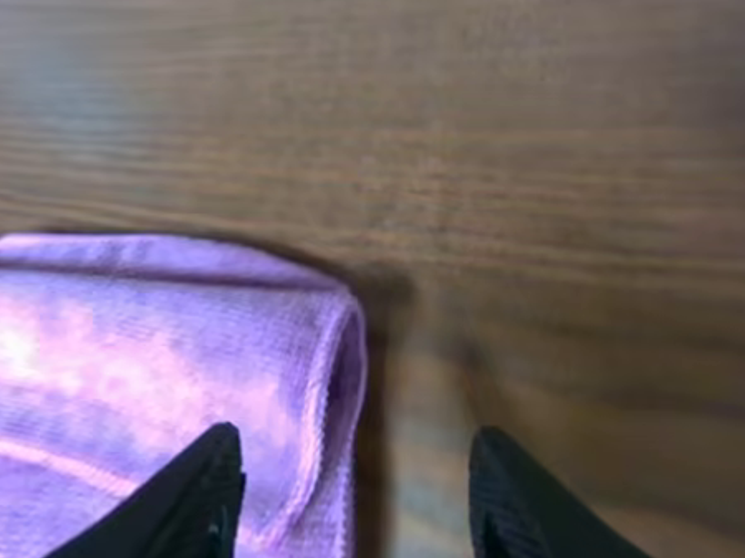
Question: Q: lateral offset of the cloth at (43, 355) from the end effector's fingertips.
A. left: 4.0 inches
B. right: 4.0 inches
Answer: A

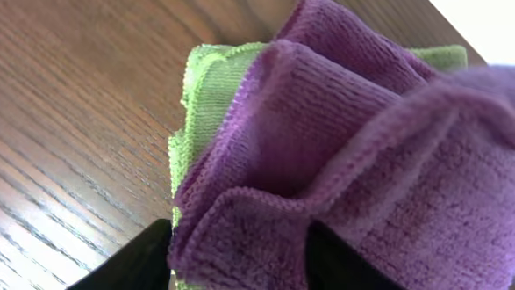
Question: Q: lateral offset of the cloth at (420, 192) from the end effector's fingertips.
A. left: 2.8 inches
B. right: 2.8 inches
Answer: B

